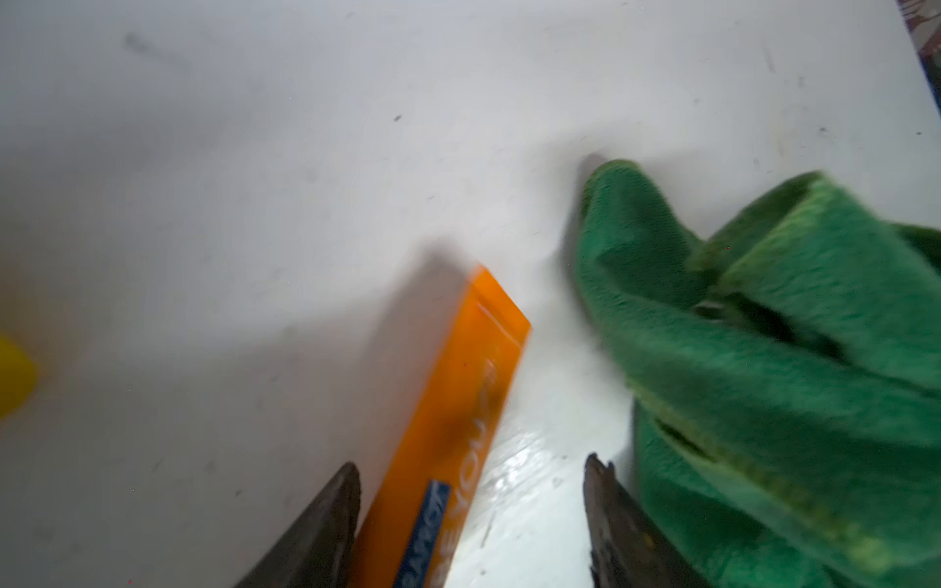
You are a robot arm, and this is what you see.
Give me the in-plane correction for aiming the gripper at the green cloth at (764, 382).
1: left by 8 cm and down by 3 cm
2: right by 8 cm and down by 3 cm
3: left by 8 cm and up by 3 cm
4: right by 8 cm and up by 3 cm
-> 4
